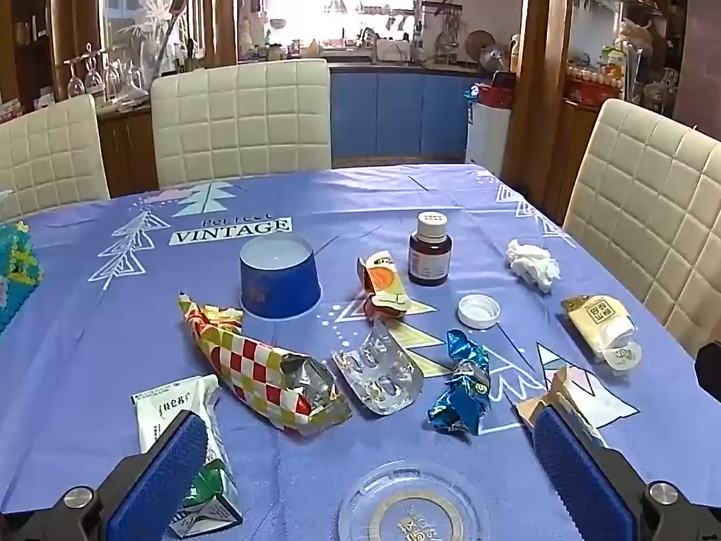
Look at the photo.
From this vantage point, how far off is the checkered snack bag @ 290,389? The scene depth at the checkered snack bag @ 290,389 is 0.263 m.
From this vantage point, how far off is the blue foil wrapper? The scene depth at the blue foil wrapper is 0.268 m.
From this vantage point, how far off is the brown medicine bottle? The scene depth at the brown medicine bottle is 0.406 m.
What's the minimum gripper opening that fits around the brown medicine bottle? For the brown medicine bottle, the width is 0.043 m.
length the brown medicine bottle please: Measured end to end, the brown medicine bottle is approximately 0.076 m.
